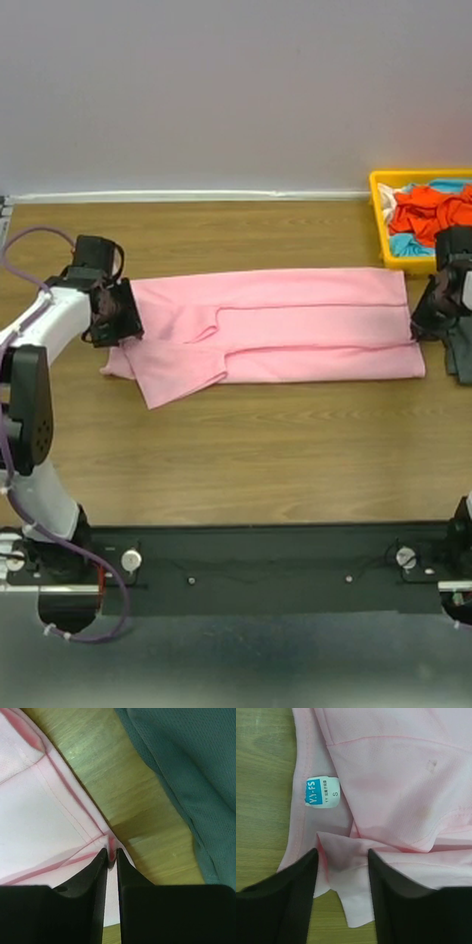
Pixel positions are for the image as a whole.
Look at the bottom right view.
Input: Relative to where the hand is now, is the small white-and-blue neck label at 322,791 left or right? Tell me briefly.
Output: Should be left.
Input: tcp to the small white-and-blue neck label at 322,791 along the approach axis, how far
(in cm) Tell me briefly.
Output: 4.3 centimetres from the fingertips.
